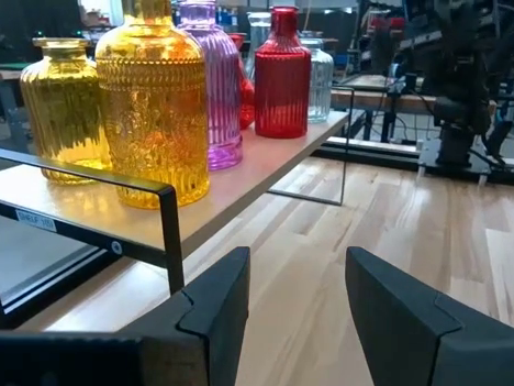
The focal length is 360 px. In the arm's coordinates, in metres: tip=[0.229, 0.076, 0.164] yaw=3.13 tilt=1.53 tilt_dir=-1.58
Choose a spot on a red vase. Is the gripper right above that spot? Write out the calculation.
Red vase: pixel (283, 56)
Spot straight below the gripper: below the picture
Offset right in the picture ≈ 0.002 m
Offset up in the picture ≈ 0.280 m
Picture right, in the arm's axes = (cos(yaw), sin(yaw)) = (cos(3.13), sin(3.13)) = (-1.000, 0.012)
Picture up, in the arm's axes = (-sin(yaw), cos(yaw)) = (-0.012, -1.000)
Move = offset right × picture right + offset up × picture up = 0.002 × (-1.000, 0.012) + 0.280 × (-0.012, -1.000) = (-0.005, -0.280) m
New position = tip + move = (0.229, 0.076) + (-0.005, -0.280) = (0.224, -0.204) m
Distance to move = √((-0.005)² + (-0.280)²) = 0.280 m
Lined up (within 0.02 m)? 0.280 ≥ 0.02, so no
